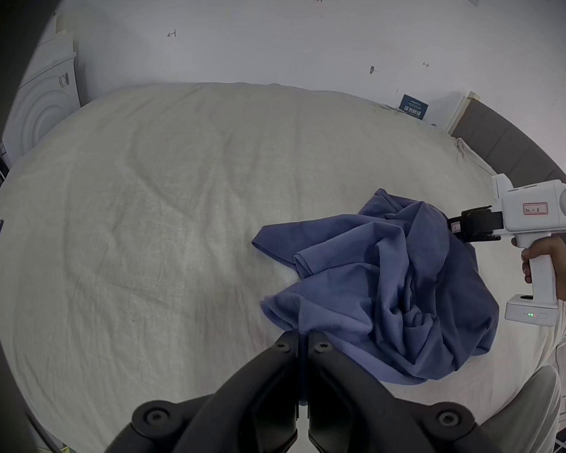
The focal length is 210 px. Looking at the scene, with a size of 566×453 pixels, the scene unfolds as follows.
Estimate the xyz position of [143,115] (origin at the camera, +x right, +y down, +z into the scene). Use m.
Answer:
(-0.399, -0.315, 0.453)

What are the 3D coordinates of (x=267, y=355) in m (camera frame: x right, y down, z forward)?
(-0.008, 0.056, 0.079)

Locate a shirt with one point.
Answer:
[389, 294]

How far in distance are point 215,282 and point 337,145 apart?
380mm

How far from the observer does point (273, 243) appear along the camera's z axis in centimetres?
23.6

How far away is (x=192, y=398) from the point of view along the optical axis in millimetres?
130

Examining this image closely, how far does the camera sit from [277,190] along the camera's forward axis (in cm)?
30.6

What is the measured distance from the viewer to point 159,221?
244 millimetres

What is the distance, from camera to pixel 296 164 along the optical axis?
355 millimetres

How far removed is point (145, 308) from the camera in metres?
0.174

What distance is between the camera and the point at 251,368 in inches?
2.73

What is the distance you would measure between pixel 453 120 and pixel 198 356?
148.0cm

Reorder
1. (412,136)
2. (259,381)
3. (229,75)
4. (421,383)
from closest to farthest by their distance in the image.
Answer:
(259,381), (421,383), (412,136), (229,75)

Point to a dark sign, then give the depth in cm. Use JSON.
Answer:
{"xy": [414, 107], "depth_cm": 88.3}

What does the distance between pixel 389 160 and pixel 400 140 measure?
193mm

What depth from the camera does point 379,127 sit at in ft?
1.919

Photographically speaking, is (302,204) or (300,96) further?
(300,96)

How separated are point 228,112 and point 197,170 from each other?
0.886 feet
